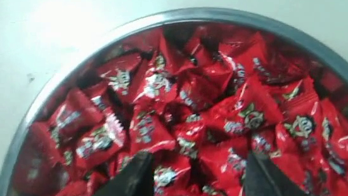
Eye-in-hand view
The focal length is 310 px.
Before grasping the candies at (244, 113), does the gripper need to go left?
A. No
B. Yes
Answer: A. No
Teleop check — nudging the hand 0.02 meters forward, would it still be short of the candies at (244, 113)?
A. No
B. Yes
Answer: B. Yes
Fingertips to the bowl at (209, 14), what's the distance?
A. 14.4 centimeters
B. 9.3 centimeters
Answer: B. 9.3 centimeters
